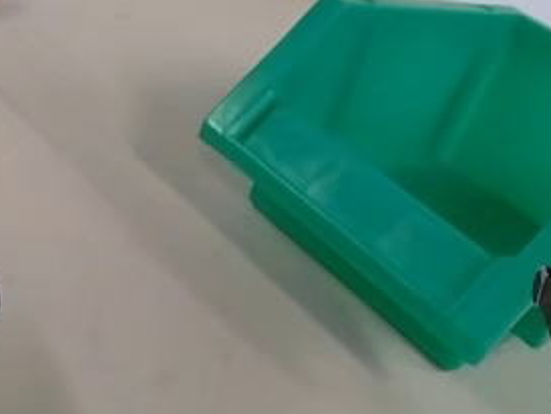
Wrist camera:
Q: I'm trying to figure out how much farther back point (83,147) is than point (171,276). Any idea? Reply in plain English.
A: The additional distance from the camera to point (83,147), beyond point (171,276), is 41 millimetres.
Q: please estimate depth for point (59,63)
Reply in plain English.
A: Looking through the camera, point (59,63) is about 327 millimetres away.
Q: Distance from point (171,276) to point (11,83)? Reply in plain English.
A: The 3D distance between point (11,83) and point (171,276) comes to 112 millimetres.
